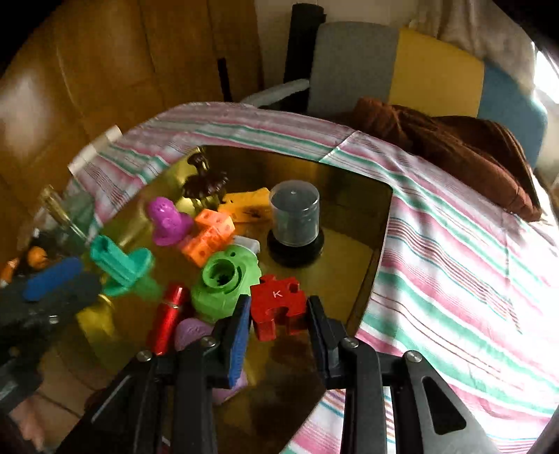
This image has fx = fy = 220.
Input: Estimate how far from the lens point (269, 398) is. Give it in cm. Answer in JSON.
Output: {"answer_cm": 13.6}
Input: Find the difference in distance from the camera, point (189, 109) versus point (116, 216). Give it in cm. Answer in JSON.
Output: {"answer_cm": 38.2}
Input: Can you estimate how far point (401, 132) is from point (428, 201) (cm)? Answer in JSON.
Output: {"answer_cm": 19.1}
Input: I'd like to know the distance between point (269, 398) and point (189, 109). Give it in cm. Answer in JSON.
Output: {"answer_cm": 80.2}
